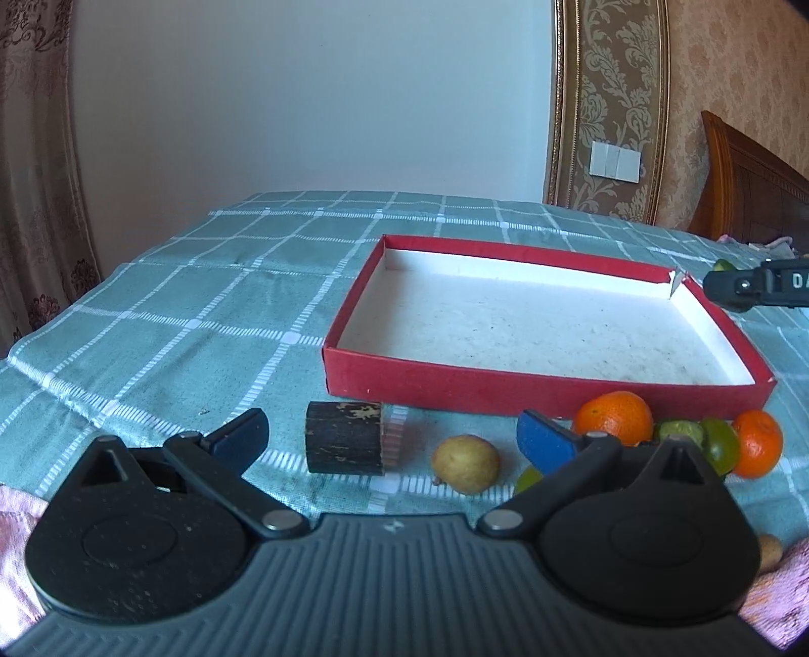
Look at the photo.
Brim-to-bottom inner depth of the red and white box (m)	0.033 m
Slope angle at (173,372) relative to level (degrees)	0 deg
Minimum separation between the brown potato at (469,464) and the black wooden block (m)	0.021 m
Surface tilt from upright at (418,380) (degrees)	7 deg
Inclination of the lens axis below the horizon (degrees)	33 deg
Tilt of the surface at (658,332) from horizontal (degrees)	2 deg
